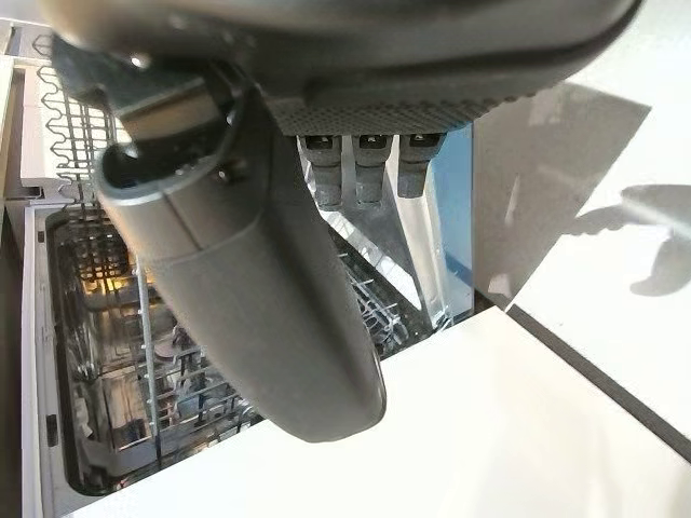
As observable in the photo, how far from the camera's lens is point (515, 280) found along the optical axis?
650mm

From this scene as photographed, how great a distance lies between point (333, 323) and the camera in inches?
2.96

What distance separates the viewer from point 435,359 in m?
0.484

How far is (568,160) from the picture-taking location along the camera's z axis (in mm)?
534

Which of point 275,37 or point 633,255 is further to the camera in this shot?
point 633,255

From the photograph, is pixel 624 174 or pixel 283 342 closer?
pixel 283 342

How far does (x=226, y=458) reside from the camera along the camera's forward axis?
34.0cm

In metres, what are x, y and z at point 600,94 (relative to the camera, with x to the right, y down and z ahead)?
(0.378, -0.258, 0.481)

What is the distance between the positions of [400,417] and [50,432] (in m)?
0.365

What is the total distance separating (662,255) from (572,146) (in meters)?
0.206

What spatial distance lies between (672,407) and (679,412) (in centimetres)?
1.0

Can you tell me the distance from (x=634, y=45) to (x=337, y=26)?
61.1cm

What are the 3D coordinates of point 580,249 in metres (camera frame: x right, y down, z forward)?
(0.392, -0.034, 0.544)

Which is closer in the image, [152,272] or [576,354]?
[152,272]

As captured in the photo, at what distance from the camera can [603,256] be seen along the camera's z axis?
52.0 centimetres

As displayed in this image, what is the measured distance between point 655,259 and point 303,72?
23.90 inches

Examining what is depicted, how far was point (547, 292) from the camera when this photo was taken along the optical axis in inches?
23.63

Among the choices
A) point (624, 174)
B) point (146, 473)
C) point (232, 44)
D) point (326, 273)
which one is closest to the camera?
point (232, 44)

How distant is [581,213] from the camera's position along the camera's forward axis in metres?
0.533

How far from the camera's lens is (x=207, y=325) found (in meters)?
0.066

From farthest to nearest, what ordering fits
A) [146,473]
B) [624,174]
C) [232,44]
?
[624,174] → [146,473] → [232,44]

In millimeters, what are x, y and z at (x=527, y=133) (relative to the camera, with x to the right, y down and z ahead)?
(325, -241, 580)

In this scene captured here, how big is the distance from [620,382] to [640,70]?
463 mm
